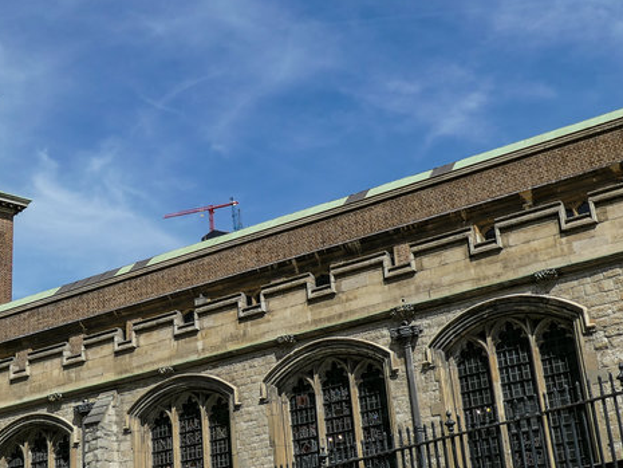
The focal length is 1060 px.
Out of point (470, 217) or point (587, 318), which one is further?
point (470, 217)

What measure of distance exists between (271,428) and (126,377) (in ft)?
13.0

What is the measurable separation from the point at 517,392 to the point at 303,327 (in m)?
4.40

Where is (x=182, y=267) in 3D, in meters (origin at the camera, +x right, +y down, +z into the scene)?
(-3.66, 0.96, 29.93)

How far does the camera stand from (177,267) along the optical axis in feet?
98.7

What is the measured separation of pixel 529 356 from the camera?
18093 millimetres

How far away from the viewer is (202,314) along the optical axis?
2205 cm

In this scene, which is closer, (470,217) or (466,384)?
(466,384)

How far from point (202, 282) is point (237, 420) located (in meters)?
8.22

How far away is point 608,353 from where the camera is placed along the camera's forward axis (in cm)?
1721

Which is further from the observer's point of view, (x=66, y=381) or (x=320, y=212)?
(x=320, y=212)

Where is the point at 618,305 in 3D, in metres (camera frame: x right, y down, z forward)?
(4.95, 1.15, 17.35)

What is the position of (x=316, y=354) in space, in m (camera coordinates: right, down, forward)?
(0.10, 2.29, 20.04)

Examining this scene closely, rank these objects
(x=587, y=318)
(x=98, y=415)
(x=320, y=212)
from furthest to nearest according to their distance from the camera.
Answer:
(x=320, y=212) → (x=98, y=415) → (x=587, y=318)

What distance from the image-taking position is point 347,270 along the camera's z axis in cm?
2024

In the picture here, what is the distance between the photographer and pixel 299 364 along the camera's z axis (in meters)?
20.2

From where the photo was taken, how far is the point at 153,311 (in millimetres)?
28439

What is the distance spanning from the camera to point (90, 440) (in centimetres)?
2208

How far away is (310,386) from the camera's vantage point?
20.2 meters

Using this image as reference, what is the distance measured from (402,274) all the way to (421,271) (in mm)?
357

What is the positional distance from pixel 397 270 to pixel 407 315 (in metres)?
0.95

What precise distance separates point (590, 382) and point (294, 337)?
19.1 ft

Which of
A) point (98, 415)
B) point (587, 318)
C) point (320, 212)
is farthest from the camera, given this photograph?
point (320, 212)
